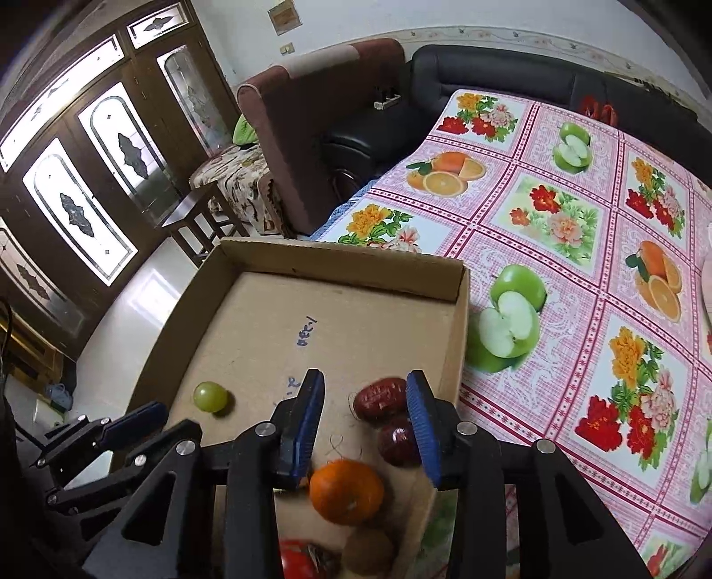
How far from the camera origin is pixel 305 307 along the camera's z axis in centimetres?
19.9

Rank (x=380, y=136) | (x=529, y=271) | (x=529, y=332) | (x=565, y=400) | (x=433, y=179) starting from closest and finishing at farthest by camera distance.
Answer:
(x=565, y=400), (x=529, y=332), (x=529, y=271), (x=433, y=179), (x=380, y=136)

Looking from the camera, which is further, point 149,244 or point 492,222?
point 149,244

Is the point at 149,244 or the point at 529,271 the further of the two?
the point at 149,244

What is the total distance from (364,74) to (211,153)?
2.14 meters

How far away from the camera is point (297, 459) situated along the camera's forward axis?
0.07m

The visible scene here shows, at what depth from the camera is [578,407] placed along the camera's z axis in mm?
120

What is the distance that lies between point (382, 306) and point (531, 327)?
0.10m

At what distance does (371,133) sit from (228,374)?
1123mm

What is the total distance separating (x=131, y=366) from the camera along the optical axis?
55.82 inches

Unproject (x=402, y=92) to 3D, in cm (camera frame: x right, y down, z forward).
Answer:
(20.4, -112.5, 111.2)

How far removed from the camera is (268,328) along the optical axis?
19.6 cm

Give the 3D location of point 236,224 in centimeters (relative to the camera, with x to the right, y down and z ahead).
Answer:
(-83.3, -53.5, 160.3)

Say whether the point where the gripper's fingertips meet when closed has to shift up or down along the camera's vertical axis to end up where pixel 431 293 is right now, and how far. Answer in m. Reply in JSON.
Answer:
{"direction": "up", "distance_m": 0.045}

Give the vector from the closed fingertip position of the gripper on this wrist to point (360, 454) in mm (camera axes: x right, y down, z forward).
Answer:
(-3, 45, 7)

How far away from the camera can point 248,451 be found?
2.58 inches

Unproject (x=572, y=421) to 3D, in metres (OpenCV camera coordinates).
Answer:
(0.125, 0.069, 0.117)

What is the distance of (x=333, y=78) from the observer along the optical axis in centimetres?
90.1

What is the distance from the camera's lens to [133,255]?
2.04 m

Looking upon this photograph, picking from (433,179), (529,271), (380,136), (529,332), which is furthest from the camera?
(380,136)

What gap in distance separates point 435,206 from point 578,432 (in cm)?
21.3

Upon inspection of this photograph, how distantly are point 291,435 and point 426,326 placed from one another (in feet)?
0.39

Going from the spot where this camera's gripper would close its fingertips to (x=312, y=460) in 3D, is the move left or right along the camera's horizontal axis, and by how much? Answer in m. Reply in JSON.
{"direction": "left", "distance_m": 0.031}

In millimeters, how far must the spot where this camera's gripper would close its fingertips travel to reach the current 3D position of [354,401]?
21

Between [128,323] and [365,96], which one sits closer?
[365,96]

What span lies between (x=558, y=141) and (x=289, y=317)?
0.34 meters

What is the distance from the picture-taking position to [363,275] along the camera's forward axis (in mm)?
186
